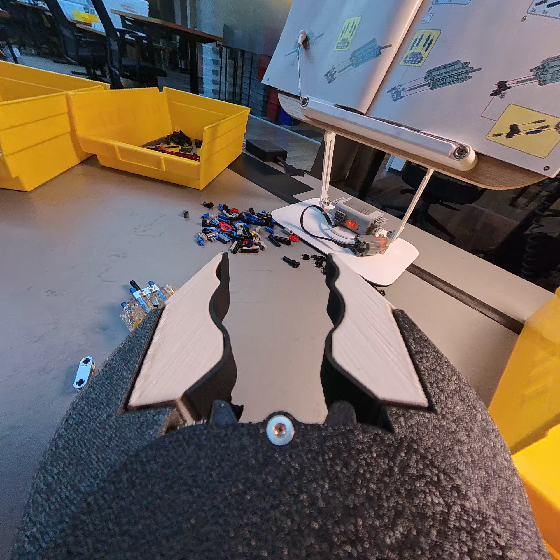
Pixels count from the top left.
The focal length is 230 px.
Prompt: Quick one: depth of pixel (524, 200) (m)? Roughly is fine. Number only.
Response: 3.30

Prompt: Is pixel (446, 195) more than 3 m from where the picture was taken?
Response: No

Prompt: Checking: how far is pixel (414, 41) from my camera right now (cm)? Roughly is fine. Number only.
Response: 23

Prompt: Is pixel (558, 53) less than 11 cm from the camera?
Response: No

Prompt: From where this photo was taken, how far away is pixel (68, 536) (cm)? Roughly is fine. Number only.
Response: 4

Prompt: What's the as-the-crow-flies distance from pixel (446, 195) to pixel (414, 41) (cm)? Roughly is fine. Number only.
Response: 172

